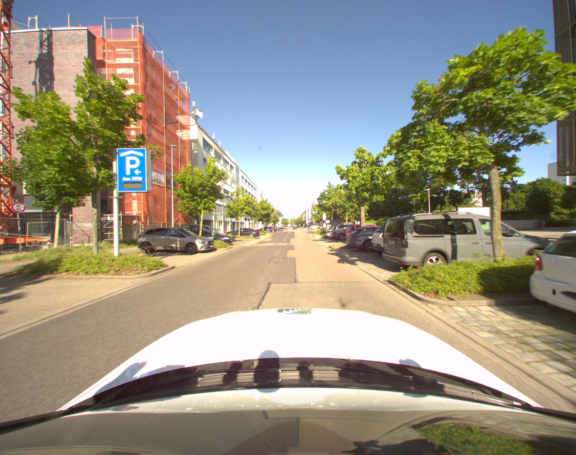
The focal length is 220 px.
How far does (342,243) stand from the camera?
17.5 metres

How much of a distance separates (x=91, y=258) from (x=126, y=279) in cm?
195

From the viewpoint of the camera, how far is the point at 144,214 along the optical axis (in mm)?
20450

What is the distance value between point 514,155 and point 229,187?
173 feet

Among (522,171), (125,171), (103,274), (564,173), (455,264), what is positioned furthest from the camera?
(564,173)

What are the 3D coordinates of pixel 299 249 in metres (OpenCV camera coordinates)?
(0.46, 1.48, 13.99)

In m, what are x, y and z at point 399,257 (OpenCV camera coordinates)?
(3.28, 0.94, 6.56)

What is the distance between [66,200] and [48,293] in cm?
812

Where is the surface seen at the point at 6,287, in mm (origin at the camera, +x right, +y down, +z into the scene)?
(-7437, 1575, 5608)

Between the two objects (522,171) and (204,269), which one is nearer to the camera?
(522,171)

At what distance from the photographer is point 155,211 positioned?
22.2 m

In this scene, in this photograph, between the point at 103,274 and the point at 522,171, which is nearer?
the point at 522,171

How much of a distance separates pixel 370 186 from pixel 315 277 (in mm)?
9732

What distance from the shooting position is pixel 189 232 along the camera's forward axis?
13.7 meters

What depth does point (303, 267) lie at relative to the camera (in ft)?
26.1

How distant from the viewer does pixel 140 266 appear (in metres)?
7.49

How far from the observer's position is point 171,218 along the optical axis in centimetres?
2551

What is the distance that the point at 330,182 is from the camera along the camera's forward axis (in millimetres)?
37979

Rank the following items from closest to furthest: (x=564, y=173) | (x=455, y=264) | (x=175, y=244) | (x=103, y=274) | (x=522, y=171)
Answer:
(x=455, y=264) → (x=522, y=171) → (x=103, y=274) → (x=175, y=244) → (x=564, y=173)

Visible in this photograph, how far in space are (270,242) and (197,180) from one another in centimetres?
887

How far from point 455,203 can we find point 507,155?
28049mm

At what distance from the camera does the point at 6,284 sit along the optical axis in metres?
5.82

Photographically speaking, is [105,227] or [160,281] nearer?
[160,281]
